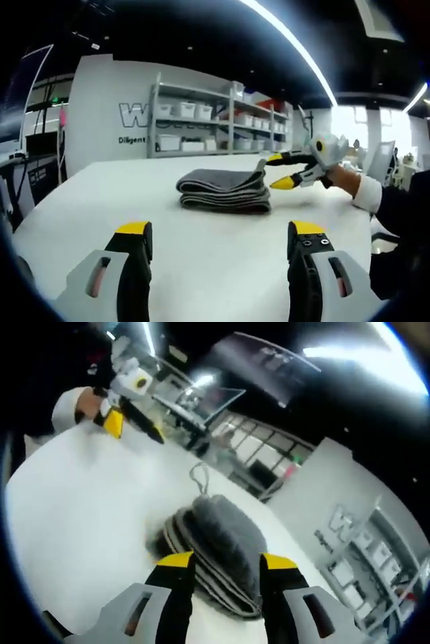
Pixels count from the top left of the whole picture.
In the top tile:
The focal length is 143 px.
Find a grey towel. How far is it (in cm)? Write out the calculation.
Pixel: (225, 190)
Opposite edges: (182, 194), (265, 185)
Apparent size = √((265 - 182)² + (194 - 185)²) = 83 px
Actual size ≈ 16.6 cm
Distance from the camera = focal length · actual size / apparent size = 143 · 16.6 / 83 = 28.6 cm
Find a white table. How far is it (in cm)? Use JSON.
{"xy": [201, 262], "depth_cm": 13.3}
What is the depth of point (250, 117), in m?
3.266
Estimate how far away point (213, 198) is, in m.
0.264
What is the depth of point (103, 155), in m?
1.982
